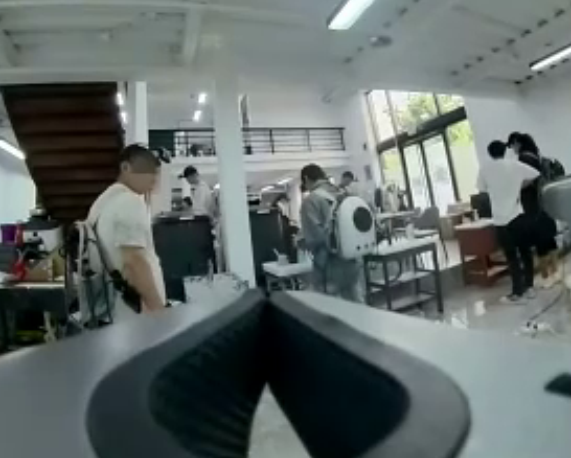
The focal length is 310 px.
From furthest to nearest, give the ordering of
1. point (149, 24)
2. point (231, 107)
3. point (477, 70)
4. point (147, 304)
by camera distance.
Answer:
point (477, 70) > point (231, 107) > point (149, 24) > point (147, 304)

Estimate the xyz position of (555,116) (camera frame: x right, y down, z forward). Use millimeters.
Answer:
(4107, -1428, 3738)

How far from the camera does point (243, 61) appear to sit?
2849mm

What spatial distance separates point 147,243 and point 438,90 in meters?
4.14

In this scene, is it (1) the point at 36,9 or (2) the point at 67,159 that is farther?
(2) the point at 67,159

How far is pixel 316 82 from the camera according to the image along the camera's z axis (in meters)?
3.17

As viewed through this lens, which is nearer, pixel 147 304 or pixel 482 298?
pixel 147 304

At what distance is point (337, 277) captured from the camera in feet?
7.51

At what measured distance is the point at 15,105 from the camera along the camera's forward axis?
251.2cm

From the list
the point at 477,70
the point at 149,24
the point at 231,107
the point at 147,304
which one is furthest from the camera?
the point at 477,70

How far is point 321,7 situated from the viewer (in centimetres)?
219.7

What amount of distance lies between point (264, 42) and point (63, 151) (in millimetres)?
2742

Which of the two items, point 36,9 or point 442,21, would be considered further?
point 442,21

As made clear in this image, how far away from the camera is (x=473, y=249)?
377.5 cm

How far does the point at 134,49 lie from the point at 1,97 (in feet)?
5.48

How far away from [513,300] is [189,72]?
156.50 inches

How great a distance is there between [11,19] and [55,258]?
2006mm

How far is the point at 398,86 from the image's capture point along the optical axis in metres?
3.55

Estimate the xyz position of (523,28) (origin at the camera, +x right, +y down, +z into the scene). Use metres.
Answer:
(2.849, -2.117, 2.663)

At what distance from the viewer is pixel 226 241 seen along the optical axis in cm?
275.9

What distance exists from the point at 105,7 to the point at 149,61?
70.5 centimetres

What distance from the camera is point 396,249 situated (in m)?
3.09

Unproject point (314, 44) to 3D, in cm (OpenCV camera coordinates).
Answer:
(32.6, -185.3, 281.4)
